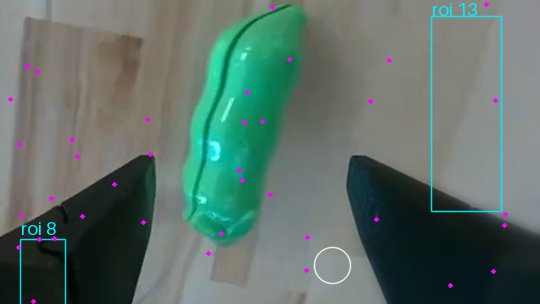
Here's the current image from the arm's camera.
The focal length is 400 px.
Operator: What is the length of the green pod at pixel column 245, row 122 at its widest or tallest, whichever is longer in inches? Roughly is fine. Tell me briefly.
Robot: About 3 inches, I think.
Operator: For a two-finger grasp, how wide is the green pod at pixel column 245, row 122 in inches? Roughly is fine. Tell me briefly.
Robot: Somewhere near 1 inch.
